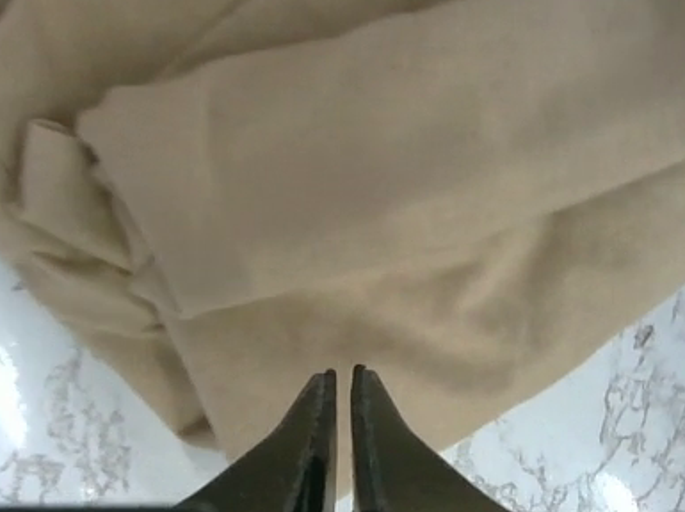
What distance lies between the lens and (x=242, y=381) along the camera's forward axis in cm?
21.3

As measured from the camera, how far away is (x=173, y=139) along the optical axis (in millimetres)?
176

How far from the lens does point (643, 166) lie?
0.705 feet

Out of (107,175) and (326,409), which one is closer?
(326,409)

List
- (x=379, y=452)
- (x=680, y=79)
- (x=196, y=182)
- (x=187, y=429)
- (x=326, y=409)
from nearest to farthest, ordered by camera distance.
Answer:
(x=379, y=452)
(x=326, y=409)
(x=196, y=182)
(x=680, y=79)
(x=187, y=429)

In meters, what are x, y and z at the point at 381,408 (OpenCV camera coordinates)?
(0.007, 0.026, 0.120)

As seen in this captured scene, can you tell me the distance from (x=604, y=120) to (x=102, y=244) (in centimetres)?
14.8

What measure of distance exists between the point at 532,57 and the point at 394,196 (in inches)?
2.31

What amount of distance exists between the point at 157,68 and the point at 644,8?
0.482ft

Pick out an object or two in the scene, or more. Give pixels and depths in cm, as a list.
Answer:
- tan t-shirt [447,173]: 18.9 cm

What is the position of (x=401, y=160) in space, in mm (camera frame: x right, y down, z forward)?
(16, -25, 187)

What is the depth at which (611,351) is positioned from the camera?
0.31 meters

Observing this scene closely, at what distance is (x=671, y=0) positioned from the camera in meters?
0.21

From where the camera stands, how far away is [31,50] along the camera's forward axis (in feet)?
0.60

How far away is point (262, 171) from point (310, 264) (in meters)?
0.03

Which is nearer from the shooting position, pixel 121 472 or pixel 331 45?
pixel 331 45

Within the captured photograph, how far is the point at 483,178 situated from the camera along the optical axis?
192 millimetres

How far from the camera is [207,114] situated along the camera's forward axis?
0.18 metres
